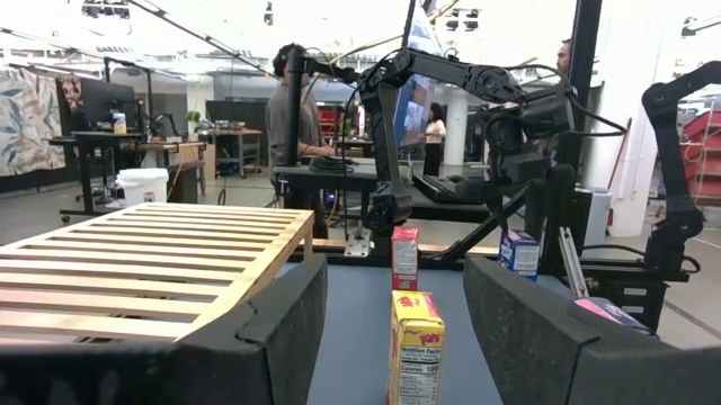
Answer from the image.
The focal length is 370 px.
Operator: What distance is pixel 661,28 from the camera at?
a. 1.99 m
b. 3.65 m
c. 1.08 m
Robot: b.
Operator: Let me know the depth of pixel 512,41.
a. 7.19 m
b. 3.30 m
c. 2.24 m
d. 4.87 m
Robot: d.
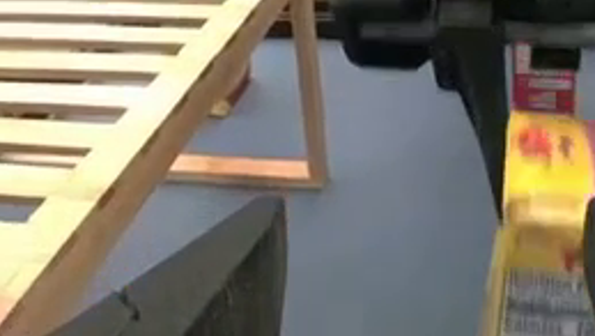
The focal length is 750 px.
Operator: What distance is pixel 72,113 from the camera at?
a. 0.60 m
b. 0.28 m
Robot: b.
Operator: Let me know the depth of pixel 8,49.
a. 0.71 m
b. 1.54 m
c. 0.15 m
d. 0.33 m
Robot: d.
